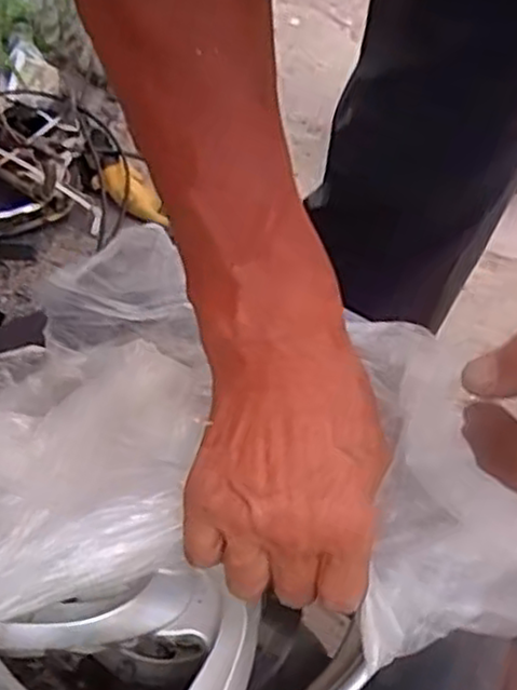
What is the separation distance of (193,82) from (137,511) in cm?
19.5

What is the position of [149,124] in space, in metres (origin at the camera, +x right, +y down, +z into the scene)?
(-0.046, -0.088, 0.327)

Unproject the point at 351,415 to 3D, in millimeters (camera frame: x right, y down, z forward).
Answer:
(40, 33, 343)

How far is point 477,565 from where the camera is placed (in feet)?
1.27

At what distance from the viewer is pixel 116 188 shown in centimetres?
135.7

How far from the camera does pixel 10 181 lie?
1.29 m

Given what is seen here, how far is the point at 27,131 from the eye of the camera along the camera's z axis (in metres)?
1.37

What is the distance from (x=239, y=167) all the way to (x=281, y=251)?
3.8 cm

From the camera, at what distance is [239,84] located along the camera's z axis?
325 mm

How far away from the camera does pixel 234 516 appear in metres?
0.34

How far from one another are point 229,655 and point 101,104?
54.23 inches

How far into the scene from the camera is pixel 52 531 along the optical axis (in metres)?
0.36

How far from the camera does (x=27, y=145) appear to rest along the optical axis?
1.34 metres

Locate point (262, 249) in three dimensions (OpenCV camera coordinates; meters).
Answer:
(0.000, -0.038, 0.330)

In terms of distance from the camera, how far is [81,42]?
1677 millimetres
